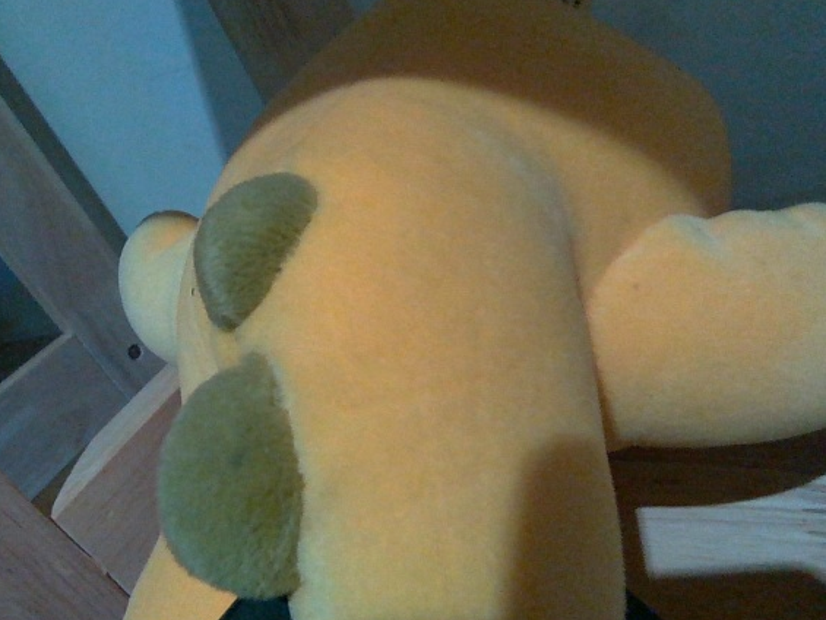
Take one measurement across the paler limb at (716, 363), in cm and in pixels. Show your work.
True size ≈ 3.9 cm
Endpoints: (703, 219), (724, 445)
Apparent size = √((724 - 703)² + (445 - 219)²) = 227 px
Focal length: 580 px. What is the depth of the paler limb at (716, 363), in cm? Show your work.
Depth = focal length · true size / apparent size = 580 · 3.9 / 227 = 10.0 cm
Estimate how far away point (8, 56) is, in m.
0.426
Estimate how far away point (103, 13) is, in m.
0.363
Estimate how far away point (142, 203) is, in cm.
45.9
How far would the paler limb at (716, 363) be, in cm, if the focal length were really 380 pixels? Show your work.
Depth = focal length · true size / apparent size = 380 · 3.9 / 227 = 6.5 cm
